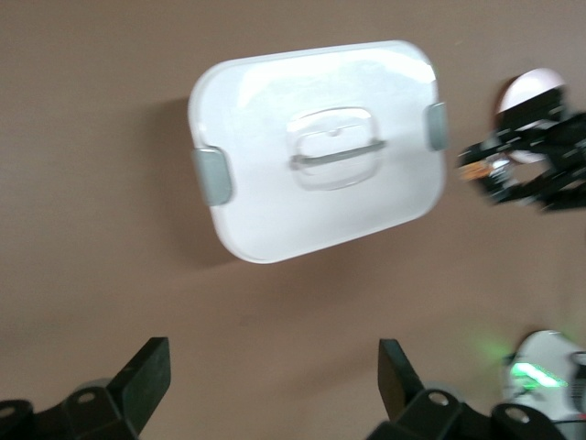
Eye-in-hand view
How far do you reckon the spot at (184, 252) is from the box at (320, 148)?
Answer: 26.9 centimetres.
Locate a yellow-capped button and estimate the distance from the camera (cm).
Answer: Yellow-capped button not visible.
